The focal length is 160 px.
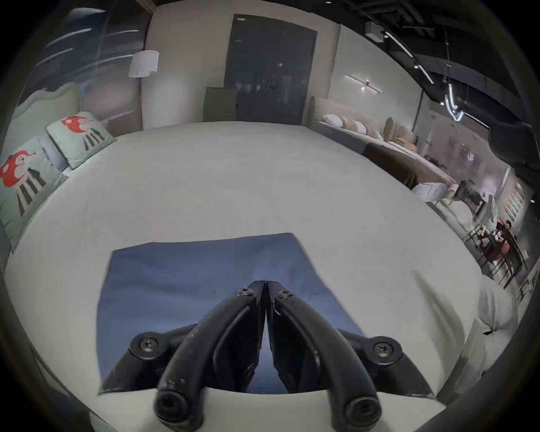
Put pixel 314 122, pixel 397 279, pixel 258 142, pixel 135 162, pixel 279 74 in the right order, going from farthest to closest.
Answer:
pixel 314 122 → pixel 279 74 → pixel 258 142 → pixel 135 162 → pixel 397 279

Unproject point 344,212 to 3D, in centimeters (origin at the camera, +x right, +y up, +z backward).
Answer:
(13.6, 0.5, -27.5)

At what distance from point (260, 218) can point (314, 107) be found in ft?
9.67

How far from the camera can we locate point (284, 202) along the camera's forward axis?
276 mm

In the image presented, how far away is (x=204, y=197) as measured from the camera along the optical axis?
257 mm

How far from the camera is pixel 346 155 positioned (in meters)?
0.64

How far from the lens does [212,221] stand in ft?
0.71

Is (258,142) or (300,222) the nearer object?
(300,222)

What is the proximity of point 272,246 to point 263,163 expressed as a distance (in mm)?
278

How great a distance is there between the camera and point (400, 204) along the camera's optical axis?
0.35 metres

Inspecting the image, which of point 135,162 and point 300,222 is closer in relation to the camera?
point 300,222

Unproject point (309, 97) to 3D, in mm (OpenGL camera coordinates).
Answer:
(715, 2147, -2342)

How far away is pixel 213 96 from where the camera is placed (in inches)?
54.04

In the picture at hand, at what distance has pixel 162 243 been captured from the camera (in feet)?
0.56

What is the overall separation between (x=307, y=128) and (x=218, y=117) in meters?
1.02

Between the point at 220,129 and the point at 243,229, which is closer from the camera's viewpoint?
the point at 243,229

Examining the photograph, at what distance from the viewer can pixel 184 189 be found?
10.69 inches

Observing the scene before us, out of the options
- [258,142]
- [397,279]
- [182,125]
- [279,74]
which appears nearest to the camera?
[397,279]

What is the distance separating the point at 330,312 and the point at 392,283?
113 millimetres

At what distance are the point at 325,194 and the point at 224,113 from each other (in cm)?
171.3

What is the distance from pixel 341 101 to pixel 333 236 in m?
3.49

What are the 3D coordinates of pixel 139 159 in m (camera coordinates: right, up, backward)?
(-0.422, 0.182, -0.382)

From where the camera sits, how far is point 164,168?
1.099 feet
